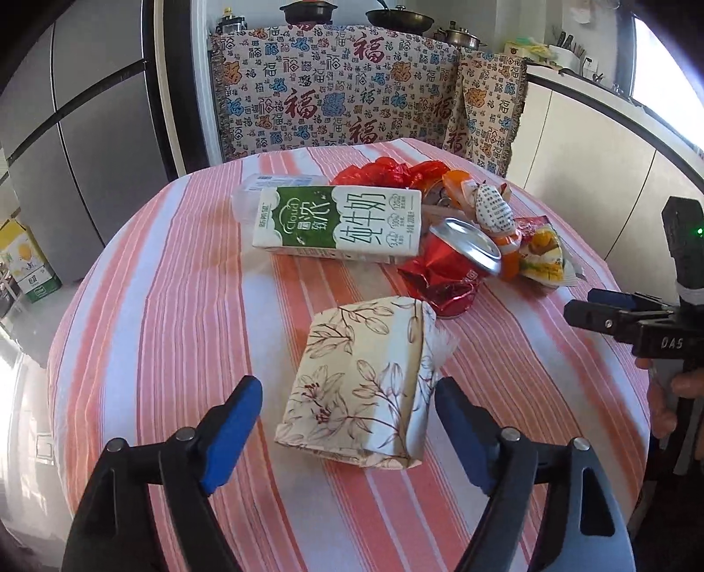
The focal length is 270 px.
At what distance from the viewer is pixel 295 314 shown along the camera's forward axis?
18.0 centimetres

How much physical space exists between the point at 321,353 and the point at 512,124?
1.076m

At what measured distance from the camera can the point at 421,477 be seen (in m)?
0.120

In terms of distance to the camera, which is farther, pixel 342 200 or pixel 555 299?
pixel 555 299

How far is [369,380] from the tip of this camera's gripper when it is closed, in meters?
0.021

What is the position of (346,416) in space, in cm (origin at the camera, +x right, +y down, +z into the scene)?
(0.0, 4.6, 10.5)

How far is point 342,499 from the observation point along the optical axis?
112mm

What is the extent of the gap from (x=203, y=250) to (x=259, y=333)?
11.5cm

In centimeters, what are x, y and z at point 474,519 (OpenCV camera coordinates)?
(7.1, 11.9, 10.1)

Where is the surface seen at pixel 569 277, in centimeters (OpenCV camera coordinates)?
(17.6, -2.1, 16.0)

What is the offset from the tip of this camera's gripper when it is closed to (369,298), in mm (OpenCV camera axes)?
(16, -39, 63)

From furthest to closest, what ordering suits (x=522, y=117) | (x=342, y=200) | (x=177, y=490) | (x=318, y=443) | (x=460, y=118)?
(x=460, y=118) → (x=522, y=117) → (x=342, y=200) → (x=318, y=443) → (x=177, y=490)

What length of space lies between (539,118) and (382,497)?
1082 millimetres

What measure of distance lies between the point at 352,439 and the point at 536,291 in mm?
227

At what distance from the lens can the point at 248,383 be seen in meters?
0.103

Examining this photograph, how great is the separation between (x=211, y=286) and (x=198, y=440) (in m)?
0.151

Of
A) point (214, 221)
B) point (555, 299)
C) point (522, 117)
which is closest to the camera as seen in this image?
point (555, 299)

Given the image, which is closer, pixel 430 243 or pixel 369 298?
pixel 430 243

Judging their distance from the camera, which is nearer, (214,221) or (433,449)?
(433,449)

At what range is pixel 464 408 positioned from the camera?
8.6cm

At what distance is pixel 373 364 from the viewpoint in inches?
4.60

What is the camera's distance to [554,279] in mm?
170

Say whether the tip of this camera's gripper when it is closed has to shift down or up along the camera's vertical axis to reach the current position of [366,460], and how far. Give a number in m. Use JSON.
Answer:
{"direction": "down", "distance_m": 0.029}

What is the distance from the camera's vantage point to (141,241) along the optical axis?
0.759ft

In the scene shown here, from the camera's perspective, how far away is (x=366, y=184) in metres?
0.235

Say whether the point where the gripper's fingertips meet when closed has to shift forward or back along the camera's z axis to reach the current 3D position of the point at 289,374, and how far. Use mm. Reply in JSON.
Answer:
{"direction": "forward", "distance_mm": 24}

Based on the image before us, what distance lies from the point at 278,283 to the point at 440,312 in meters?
0.121
